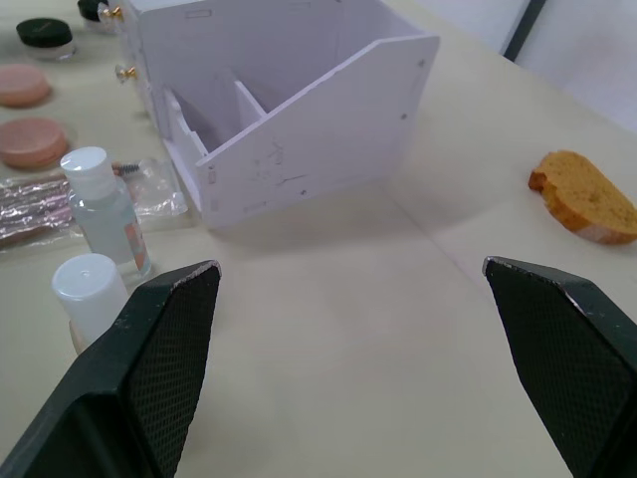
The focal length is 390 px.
Question: depth from camera for the point at (x=357, y=205)
A. 70.2 centimeters
B. 17.2 centimeters
C. 8.5 centimeters
D. 34.7 centimeters
Answer: D

Question: depth from camera for the point at (x=572, y=338)
A. 6.8 centimeters
B. 14.0 centimeters
C. 3.3 centimeters
Answer: A

Question: depth from camera for the point at (x=56, y=410)
A. 10.0 centimeters
B. 5.5 centimeters
C. 18.4 centimeters
D. 33.9 centimeters
Answer: B

Question: depth from camera for the point at (x=191, y=133)
A. 3.9 centimeters
B. 7.6 centimeters
C. 28.2 centimeters
D. 14.6 centimeters
Answer: C

Question: depth from camera for the point at (x=374, y=216)
A. 16.5 centimeters
B. 34.1 centimeters
C. 23.7 centimeters
Answer: B

Question: depth from camera for the point at (x=159, y=15)
A. 129.8 centimeters
B. 27.9 centimeters
C. 60.2 centimeters
Answer: B

Question: Tell me how far into the scene the point at (x=613, y=243) sits, measured from the camera.
A. 50.9 centimeters
B. 35.5 centimeters
Answer: B

Question: Distance, the point at (x=191, y=133) to the point at (x=572, y=338)?
A. 16.3 centimeters
B. 27.0 centimeters
Answer: B

